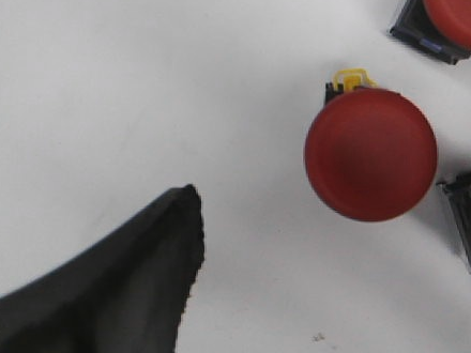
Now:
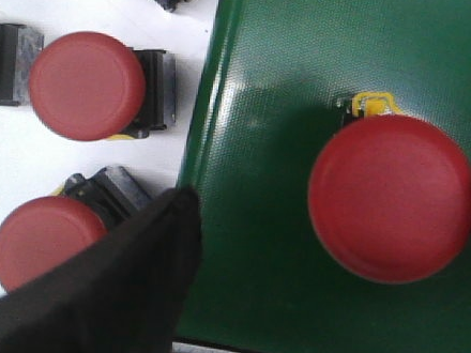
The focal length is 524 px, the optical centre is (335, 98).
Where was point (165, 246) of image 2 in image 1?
on the gripper
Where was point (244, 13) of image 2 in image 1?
out of view
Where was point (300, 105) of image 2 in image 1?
out of view
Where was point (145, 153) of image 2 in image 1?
out of view
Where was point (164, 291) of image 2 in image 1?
on the gripper
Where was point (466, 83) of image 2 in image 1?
out of view
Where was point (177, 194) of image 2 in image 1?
on the gripper
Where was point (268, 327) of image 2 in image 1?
out of view
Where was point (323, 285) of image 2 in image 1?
out of view
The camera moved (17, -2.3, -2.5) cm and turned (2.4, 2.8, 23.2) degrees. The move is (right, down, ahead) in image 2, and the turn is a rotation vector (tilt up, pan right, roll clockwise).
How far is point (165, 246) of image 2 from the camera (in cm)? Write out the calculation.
Same point in image 1: it moves with the camera, so can't triangulate
Depth ≈ 9.8 cm
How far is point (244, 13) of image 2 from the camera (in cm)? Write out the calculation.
Same point in image 1: out of view, so can't triangulate
Depth ≈ 19.2 cm
